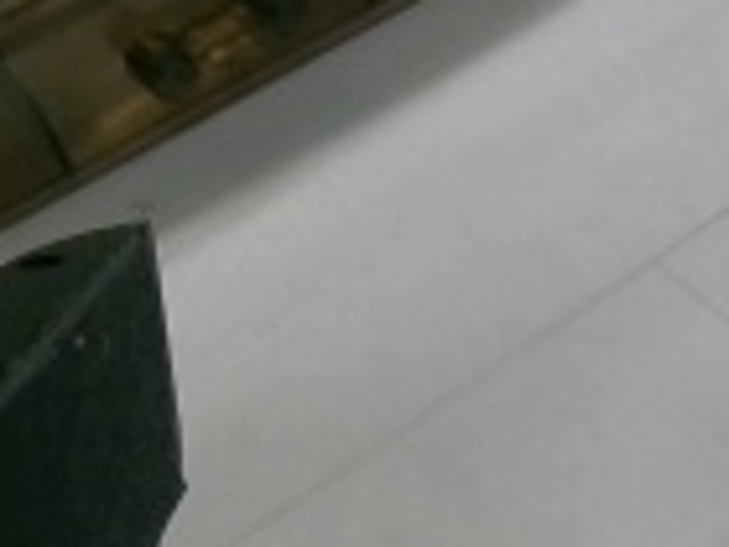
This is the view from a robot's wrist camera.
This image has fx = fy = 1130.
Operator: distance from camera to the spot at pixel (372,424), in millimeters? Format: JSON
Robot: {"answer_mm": 180}
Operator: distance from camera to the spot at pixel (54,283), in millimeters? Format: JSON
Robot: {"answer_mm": 99}
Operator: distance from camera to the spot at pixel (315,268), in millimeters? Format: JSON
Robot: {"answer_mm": 205}
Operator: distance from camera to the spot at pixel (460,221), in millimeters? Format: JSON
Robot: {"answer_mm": 206}
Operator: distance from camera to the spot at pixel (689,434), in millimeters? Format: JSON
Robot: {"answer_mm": 168}
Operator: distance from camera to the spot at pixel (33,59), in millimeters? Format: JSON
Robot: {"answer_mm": 210}
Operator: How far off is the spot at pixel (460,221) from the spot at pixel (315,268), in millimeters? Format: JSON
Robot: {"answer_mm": 27}
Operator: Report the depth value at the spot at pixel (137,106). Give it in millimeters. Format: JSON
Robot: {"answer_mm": 226}
